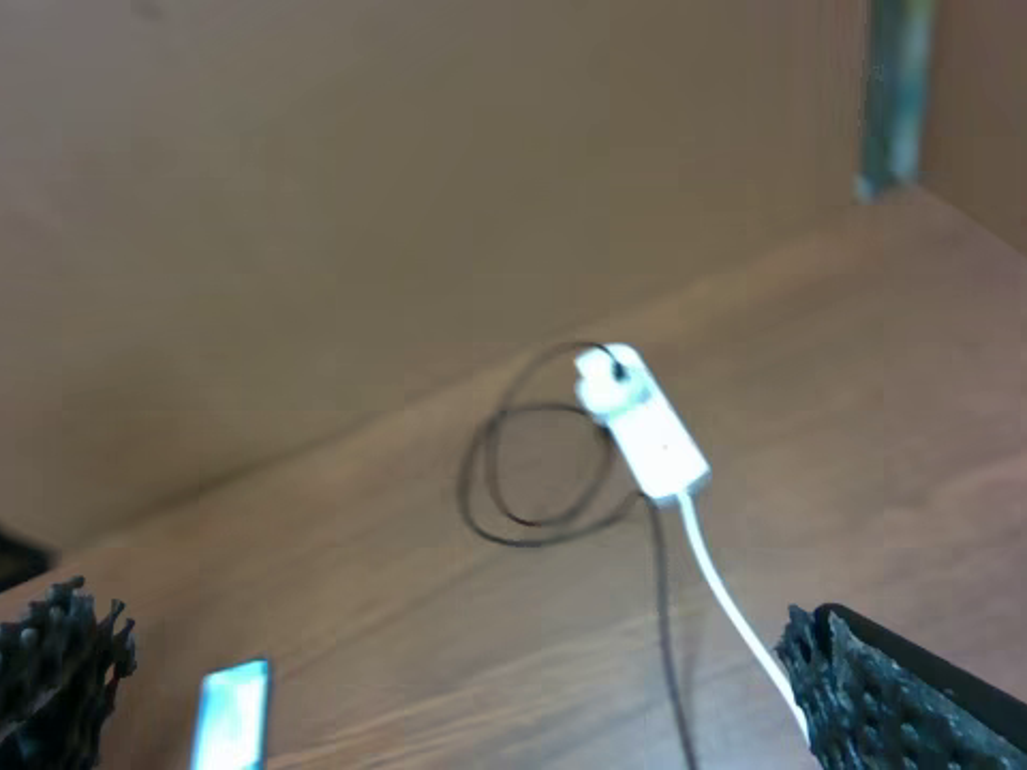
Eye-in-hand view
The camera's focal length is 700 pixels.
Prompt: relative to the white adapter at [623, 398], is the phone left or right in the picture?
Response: left

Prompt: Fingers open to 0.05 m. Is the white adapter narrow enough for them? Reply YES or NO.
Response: NO

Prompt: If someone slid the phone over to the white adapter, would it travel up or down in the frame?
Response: up

